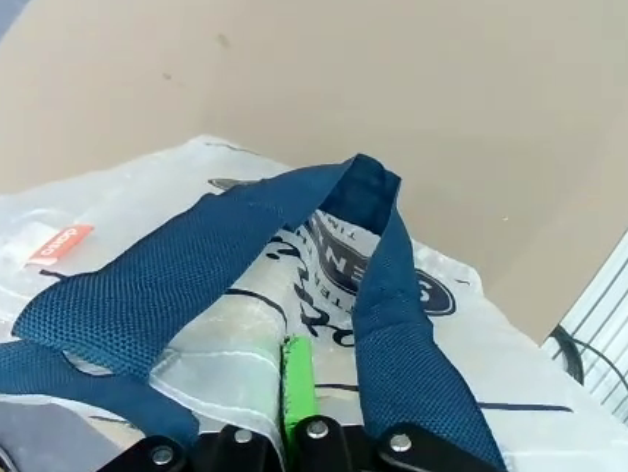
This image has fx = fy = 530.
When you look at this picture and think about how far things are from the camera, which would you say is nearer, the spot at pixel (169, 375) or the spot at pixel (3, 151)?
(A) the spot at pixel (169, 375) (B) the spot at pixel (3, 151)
(A) the spot at pixel (169, 375)
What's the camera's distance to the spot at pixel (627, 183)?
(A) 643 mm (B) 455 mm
(B) 455 mm
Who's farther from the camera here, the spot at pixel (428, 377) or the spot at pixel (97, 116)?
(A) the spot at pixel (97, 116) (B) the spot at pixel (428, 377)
(A) the spot at pixel (97, 116)
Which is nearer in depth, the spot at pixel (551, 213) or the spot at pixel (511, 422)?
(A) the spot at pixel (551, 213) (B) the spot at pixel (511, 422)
(B) the spot at pixel (511, 422)
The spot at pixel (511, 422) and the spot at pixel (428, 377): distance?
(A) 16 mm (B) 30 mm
(B) 30 mm
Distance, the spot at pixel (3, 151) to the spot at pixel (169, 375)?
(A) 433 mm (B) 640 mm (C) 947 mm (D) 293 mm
(A) 433 mm
